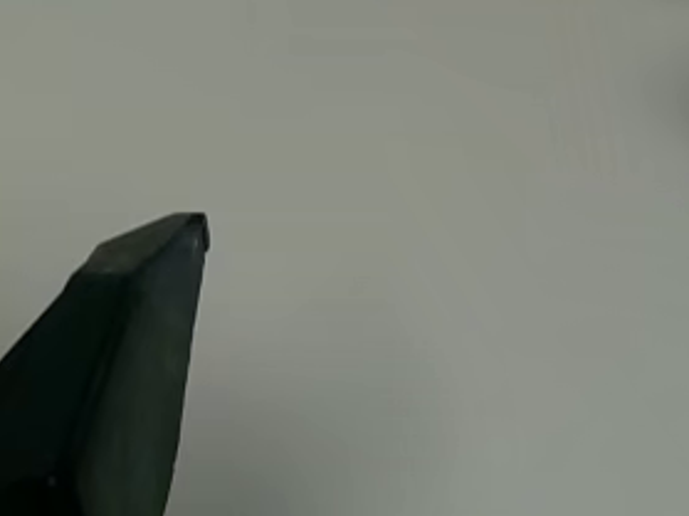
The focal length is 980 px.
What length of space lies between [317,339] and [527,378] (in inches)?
2.48

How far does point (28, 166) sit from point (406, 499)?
14.0cm

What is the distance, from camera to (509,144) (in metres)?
0.32

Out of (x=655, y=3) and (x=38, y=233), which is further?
(x=655, y=3)

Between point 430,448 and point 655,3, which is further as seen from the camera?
point 655,3

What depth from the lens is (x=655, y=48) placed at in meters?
0.36

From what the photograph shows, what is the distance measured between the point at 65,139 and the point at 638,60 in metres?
0.21

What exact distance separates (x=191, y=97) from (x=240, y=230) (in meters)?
0.05

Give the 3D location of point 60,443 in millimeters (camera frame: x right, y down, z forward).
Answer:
(-24, 16, 86)

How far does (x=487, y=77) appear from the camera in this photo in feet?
1.09

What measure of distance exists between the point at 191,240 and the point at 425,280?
0.582 feet

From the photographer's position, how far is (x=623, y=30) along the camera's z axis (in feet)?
1.19

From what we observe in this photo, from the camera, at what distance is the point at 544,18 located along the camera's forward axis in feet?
1.16

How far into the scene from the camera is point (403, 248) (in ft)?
0.96

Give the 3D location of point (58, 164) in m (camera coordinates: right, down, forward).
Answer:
(-0.082, -0.027, 0.282)

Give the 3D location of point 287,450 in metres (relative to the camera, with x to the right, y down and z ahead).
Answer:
(-0.015, 0.050, 0.262)

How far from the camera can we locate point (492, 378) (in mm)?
285

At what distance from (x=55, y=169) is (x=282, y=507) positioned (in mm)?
114

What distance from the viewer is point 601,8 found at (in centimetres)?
36.4

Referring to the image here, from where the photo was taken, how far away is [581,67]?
345 mm
